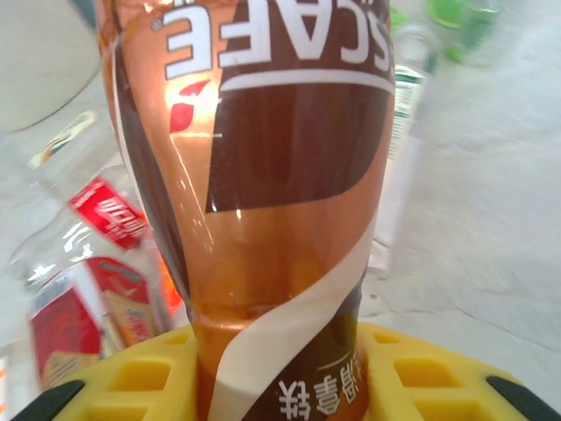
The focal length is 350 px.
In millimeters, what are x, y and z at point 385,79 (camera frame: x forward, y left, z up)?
(60, -19, 23)

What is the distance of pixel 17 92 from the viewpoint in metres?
0.47

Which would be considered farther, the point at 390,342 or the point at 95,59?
the point at 95,59

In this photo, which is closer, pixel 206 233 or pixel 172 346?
pixel 206 233

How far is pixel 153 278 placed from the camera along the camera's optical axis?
279 mm

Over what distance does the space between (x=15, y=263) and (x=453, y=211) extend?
1.053 ft

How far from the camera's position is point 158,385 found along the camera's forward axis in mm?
71

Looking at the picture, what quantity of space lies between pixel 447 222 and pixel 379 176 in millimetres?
183

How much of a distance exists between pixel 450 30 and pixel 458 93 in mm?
48

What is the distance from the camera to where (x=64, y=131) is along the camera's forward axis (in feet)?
1.13

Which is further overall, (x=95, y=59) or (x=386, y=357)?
(x=95, y=59)

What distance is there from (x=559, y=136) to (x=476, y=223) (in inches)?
3.36

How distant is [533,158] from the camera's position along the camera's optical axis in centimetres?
22.4

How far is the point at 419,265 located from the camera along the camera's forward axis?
0.21 m

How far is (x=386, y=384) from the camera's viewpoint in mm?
61

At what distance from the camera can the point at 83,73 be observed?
0.52 m

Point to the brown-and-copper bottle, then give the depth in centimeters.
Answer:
[280,175], 5.3 centimeters

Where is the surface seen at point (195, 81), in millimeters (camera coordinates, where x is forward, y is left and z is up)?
(50, 12, 19)
